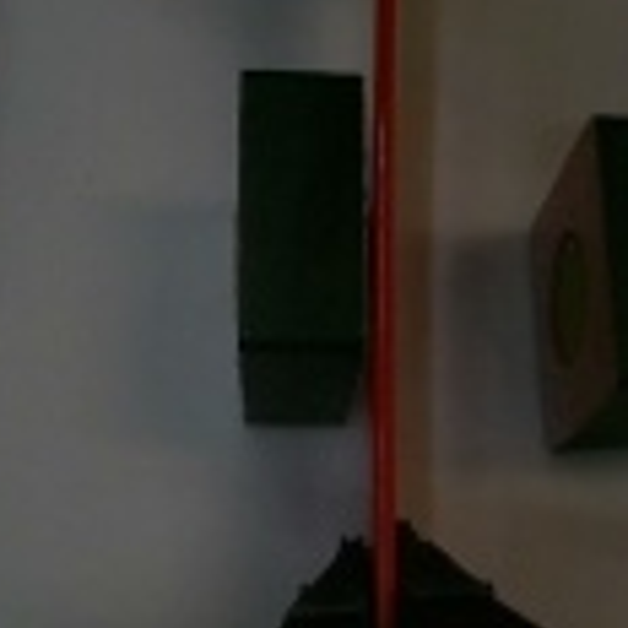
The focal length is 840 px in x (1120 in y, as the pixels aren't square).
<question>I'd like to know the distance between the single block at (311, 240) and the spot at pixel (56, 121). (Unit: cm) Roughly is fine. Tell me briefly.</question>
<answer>Around 7 cm, point to point.</answer>
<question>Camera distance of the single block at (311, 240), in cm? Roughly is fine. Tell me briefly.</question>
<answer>I'd say 13 cm.</answer>
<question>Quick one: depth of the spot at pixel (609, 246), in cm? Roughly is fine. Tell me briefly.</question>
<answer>Maybe 13 cm.</answer>
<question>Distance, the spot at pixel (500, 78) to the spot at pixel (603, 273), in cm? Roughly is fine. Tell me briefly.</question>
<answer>Straight line: 5 cm.</answer>
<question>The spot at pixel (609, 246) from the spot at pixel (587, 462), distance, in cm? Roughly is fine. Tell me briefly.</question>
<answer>Roughly 4 cm.</answer>
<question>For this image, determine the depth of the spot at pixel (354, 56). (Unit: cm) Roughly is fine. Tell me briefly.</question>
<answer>That's 18 cm.</answer>
